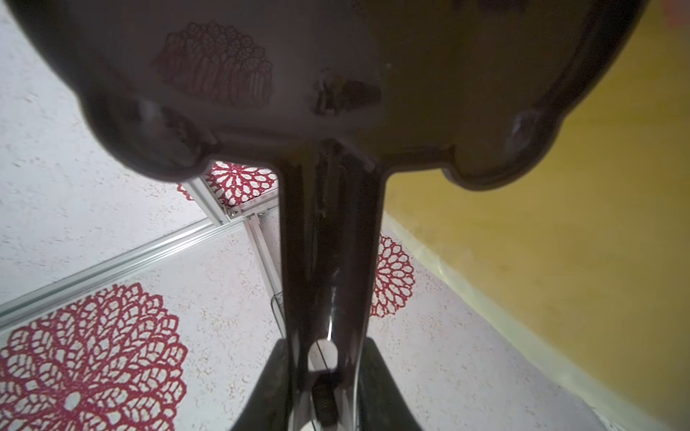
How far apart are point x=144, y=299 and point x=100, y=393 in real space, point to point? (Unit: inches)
6.0
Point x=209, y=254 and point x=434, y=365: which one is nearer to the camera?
point x=434, y=365
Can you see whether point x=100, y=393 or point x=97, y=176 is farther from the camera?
point x=100, y=393
